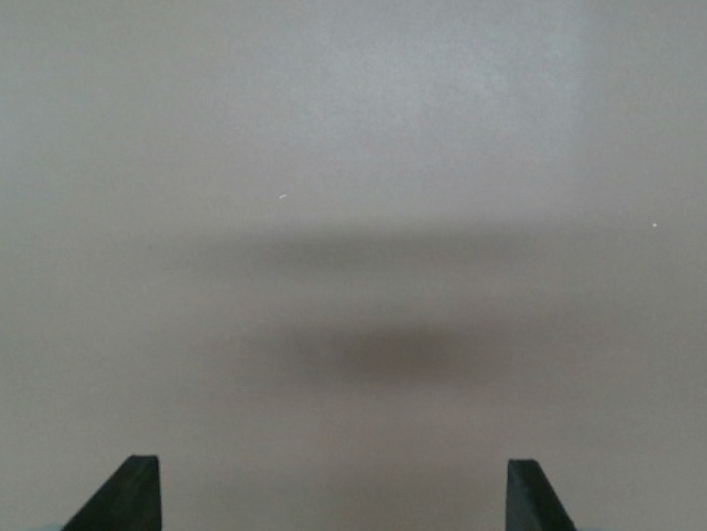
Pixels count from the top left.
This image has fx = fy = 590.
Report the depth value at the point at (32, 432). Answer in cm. 49.7 cm, roughly.
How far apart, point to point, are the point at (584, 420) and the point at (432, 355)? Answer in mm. 129 mm
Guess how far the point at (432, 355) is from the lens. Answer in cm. 45.5 cm, roughly.
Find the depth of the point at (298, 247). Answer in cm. Somewhere near 44.8 cm.
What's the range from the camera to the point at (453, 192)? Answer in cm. I'd estimate 43.0 cm.
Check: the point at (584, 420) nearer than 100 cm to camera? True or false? true
